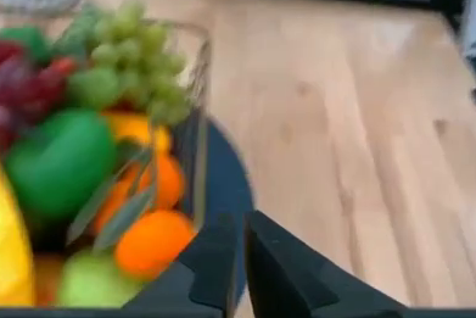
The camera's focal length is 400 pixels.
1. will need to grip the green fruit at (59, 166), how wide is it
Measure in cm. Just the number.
6.9
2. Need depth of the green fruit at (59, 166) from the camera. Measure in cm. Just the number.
23.7
